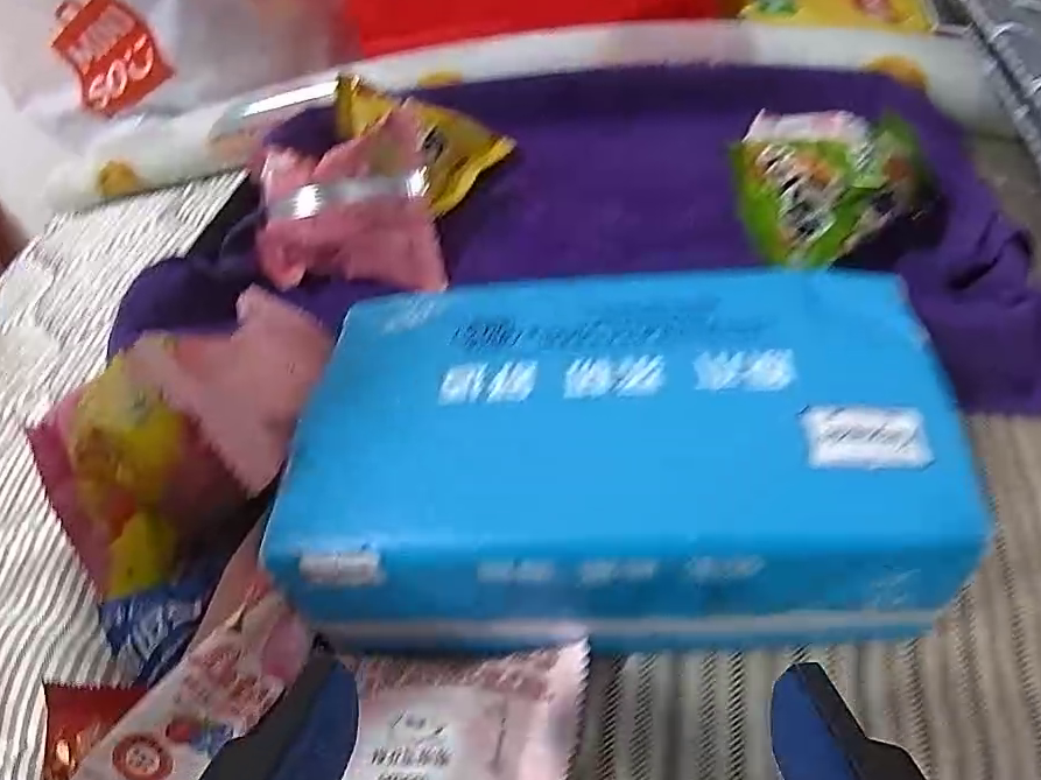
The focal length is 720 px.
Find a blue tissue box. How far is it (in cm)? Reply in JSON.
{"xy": [631, 450], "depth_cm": 14.5}
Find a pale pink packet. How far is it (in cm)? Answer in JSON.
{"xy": [450, 759], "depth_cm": 15.0}
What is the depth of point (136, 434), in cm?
18.1
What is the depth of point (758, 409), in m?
0.15
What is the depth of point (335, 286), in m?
0.29
